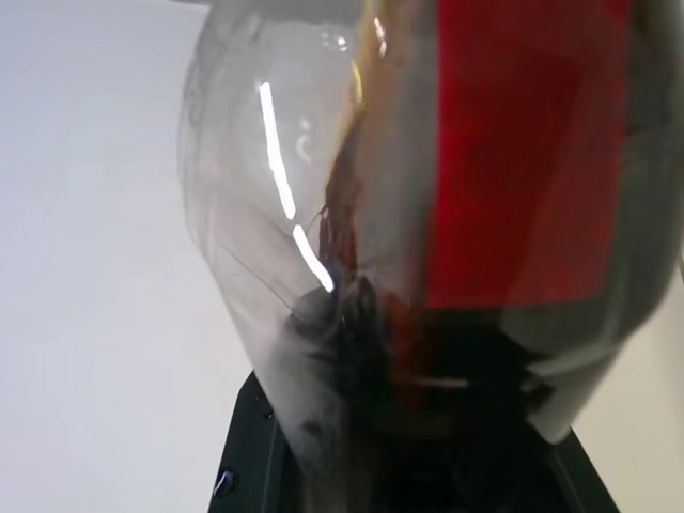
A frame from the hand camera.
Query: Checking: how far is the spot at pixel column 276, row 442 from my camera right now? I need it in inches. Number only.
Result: 2.6
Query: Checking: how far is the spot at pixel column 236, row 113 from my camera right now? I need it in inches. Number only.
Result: 9.9
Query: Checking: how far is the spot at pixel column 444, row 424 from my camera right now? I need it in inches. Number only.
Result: 2.5
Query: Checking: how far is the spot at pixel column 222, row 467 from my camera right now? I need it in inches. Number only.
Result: 2.6
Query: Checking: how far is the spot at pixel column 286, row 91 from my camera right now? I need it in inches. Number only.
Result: 9.6
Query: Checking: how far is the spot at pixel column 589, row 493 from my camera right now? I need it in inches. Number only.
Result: 2.7
